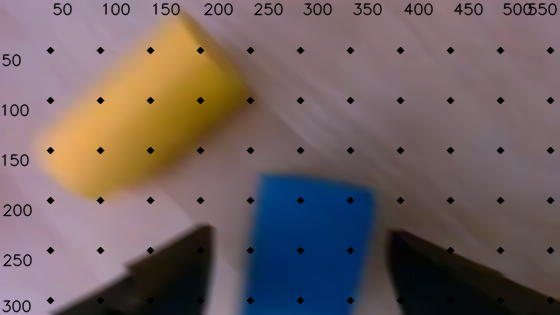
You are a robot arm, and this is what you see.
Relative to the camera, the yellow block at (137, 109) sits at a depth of 10.7 cm.
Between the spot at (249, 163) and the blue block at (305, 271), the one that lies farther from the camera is the spot at (249, 163).
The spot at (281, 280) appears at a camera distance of 9.3 cm.
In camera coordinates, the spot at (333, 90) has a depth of 11.9 cm.
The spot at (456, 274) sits 7.8 cm from the camera.
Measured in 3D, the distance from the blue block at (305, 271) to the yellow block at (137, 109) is 6.5 cm.
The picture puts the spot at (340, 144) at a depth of 11.8 cm.
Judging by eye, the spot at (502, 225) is 10.7 cm from the camera.
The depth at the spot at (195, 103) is 10.8 cm.
